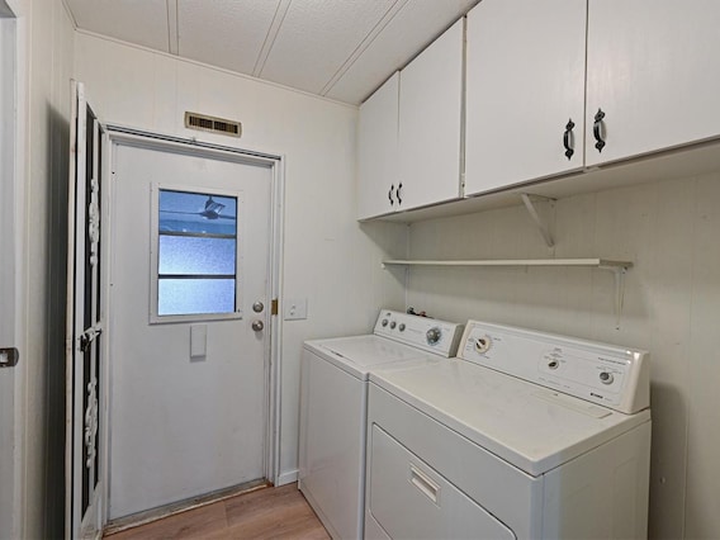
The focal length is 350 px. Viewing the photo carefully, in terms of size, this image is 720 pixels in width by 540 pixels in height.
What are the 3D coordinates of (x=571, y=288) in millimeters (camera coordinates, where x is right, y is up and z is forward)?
(879, -76, 1449)

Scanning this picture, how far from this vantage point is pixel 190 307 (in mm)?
1950

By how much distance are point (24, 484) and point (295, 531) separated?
1.16 m

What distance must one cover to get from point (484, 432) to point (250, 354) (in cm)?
151

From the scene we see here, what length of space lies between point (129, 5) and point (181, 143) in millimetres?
582

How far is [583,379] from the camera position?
1187 millimetres

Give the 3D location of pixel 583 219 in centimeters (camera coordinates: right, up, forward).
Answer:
(90, 20, 140)

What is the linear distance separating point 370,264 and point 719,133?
1.77 metres

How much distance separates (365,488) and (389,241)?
149 cm

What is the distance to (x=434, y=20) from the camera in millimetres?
1503

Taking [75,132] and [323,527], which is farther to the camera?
[323,527]

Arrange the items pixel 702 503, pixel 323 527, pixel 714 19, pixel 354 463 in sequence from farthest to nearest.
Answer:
pixel 323 527 → pixel 354 463 → pixel 702 503 → pixel 714 19

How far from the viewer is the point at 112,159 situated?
1.76 m

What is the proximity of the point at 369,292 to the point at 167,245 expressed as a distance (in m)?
1.22

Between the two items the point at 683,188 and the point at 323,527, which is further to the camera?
the point at 323,527

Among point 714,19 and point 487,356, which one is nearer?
point 714,19

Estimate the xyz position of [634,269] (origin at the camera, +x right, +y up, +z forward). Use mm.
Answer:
(987, 3, 1249)

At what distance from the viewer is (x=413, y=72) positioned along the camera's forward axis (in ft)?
5.68

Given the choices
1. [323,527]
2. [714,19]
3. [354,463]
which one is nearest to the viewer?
[714,19]

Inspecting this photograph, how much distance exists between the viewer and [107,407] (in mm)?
1757

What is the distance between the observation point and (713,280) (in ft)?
3.51

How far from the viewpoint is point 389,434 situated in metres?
1.32

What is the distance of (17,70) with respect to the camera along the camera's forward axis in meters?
1.03
